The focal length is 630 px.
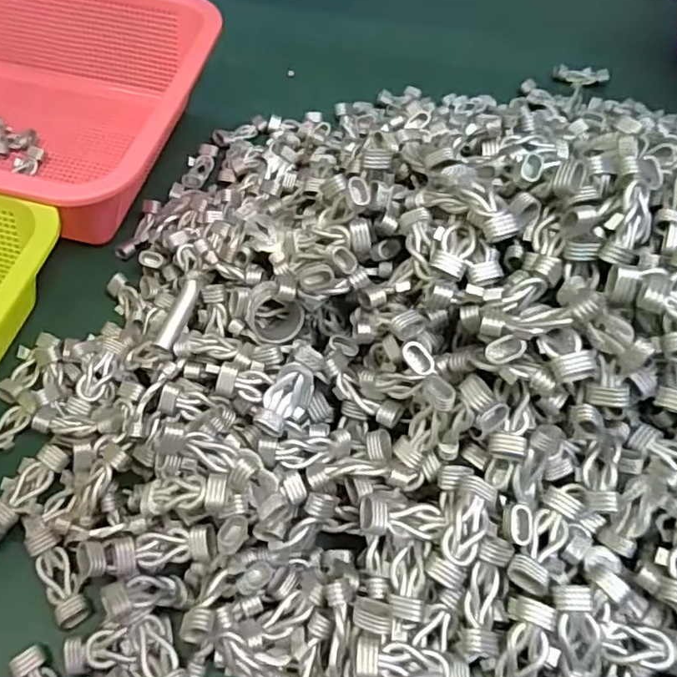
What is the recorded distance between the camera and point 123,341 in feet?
1.127

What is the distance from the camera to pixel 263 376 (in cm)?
29.0

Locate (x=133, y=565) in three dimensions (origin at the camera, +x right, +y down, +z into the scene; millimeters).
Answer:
(-91, 98, 276)

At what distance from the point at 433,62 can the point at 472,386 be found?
387 millimetres

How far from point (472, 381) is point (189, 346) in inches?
5.44

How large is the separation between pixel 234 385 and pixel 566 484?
155 mm

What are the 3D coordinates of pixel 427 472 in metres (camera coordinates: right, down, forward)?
(0.039, 0.059, 0.297)

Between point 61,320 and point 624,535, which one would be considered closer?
point 624,535

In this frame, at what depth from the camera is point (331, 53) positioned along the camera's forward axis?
54.2cm

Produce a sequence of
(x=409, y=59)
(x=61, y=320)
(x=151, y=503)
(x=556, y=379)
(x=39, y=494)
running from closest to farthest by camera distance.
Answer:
(x=556, y=379) < (x=151, y=503) < (x=39, y=494) < (x=61, y=320) < (x=409, y=59)

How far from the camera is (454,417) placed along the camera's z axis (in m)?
0.281

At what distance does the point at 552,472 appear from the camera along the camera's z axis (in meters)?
0.297

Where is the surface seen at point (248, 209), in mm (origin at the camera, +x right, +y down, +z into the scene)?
(-50, -72, 336)

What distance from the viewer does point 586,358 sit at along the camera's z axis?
253 millimetres

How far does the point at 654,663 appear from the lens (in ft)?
0.881

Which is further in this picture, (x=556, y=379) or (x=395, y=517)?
(x=395, y=517)

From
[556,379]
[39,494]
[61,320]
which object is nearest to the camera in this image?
[556,379]

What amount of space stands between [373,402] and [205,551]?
0.331 ft

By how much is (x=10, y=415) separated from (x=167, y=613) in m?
0.137

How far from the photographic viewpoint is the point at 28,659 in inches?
10.63

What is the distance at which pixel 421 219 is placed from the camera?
0.296m

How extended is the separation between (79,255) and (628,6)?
58.1 centimetres

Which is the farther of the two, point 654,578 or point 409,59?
point 409,59
